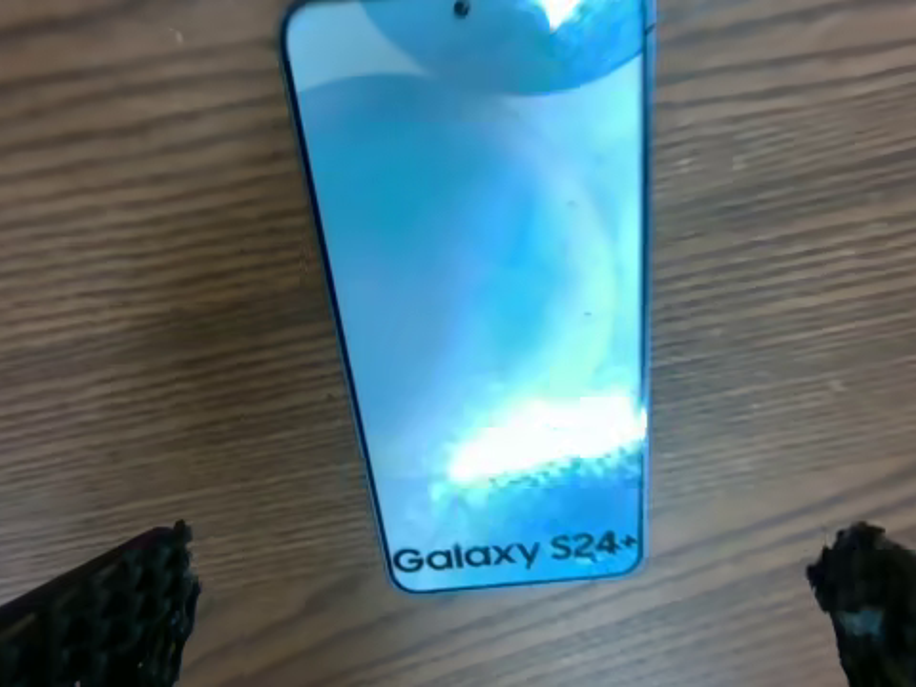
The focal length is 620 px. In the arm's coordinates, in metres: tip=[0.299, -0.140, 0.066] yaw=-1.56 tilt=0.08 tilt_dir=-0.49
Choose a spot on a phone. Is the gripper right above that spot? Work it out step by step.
Phone: pixel (470, 102)
Going straight down, the gripper lands at: (477, 382)
Offset right in the picture ≈ -0.002 m
Offset up in the picture ≈ 0.066 m
Picture right, in the arm's axes = (cos(yaw), sin(yaw)) = (cos(-1.56), sin(-1.56)) = (0.011, -1.000)
Picture up, in the arm's axes = (-sin(yaw), cos(yaw)) = (1.000, 0.011)
Move = offset right × picture right + offset up × picture up = -0.002 × (0.011, -1.000) + 0.066 × (1.000, 0.011) = (0.066, 0.003) m
Goal = tip + move = (0.299, -0.140) + (0.066, 0.003) = (0.365, -0.137) m
Length of the move = √(0.066² + 0.003²) = 0.066 m
Lined up (within 0.02 m)? 0.066 ≥ 0.02, so no
